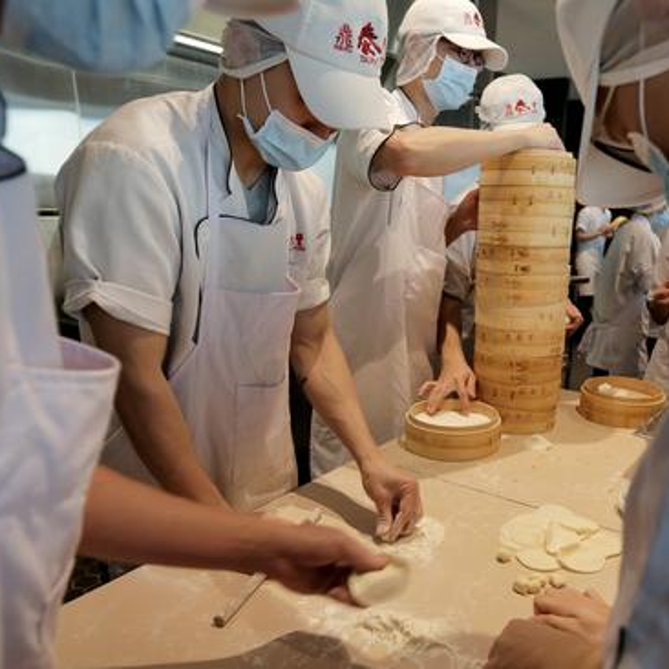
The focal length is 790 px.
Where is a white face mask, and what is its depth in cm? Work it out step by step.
Pixel: (282, 138)
Edge pixels: (238, 94), (315, 163)
Span in the image = sqrt((315 - 238)**2 + (163 - 94)**2) = 103 px
Real span ~ 15.3 cm
Distance from the camera = focal length * real span / span in the image = 790 * 15.3 / 103 = 117.3 cm
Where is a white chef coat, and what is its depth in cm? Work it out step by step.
Pixel: (200, 280)
Edge pixels: (138, 101), (269, 499)
Span in the image = sqrt((269 - 138)**2 + (499 - 101)**2) = 419 px
Real span ~ 61.7 cm
Distance from the camera = focal length * real span / span in the image = 790 * 61.7 / 419 = 116.3 cm
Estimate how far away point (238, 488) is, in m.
1.293
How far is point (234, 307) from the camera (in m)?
1.198
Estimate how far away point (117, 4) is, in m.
0.613
